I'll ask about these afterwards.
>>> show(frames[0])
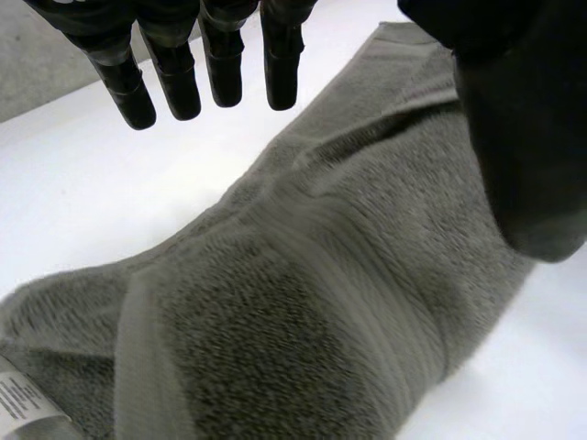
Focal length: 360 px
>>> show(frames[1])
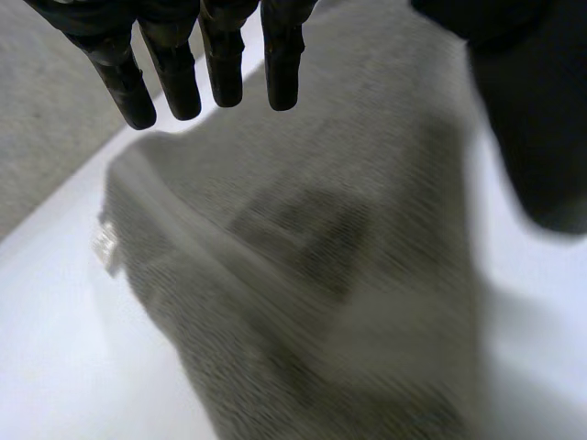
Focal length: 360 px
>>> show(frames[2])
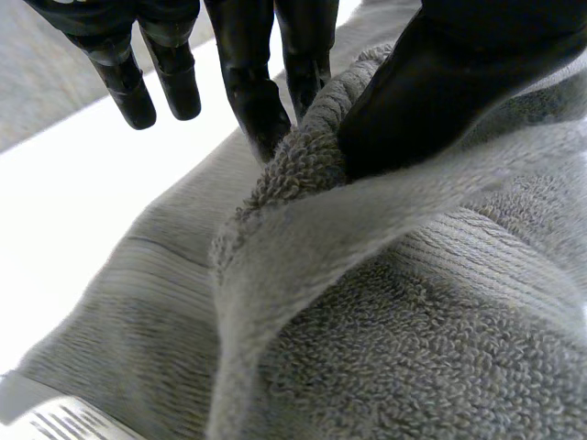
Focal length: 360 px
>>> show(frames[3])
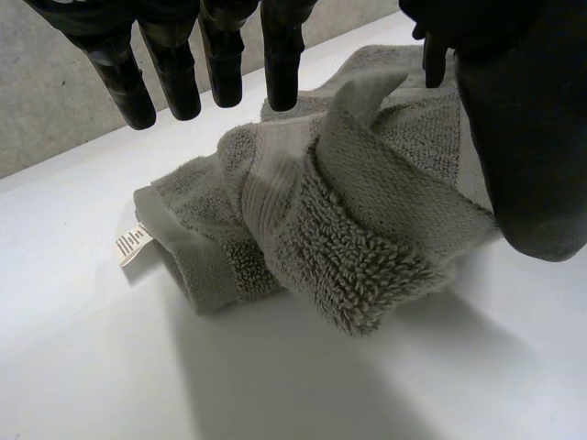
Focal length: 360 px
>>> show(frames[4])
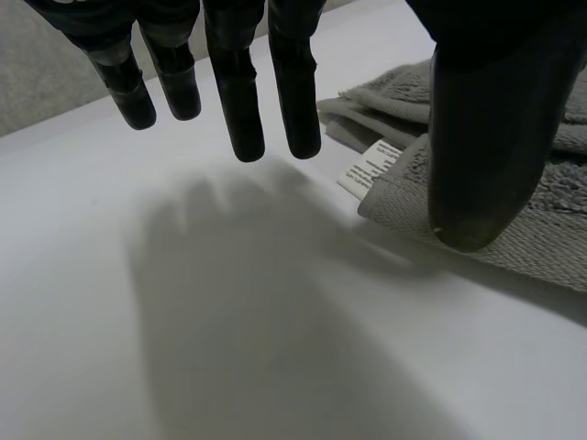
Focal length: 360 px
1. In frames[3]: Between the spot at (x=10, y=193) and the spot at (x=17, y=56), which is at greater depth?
The spot at (x=17, y=56).
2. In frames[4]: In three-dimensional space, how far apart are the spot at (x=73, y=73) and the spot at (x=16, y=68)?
65 mm
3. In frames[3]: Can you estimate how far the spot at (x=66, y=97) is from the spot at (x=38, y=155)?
About 113 mm.
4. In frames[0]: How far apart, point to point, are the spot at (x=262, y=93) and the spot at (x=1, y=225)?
My estimate is 302 mm.
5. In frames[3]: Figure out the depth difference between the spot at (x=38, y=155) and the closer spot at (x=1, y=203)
Close to 173 mm.
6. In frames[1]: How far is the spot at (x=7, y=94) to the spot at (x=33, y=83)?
About 39 mm apart.
